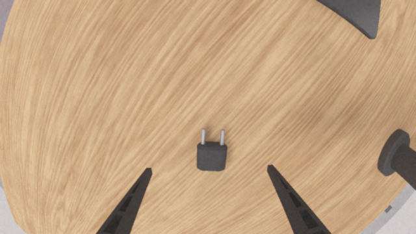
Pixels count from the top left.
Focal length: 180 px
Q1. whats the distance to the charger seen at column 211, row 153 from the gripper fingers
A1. Around 6.9 centimetres, I'd say.

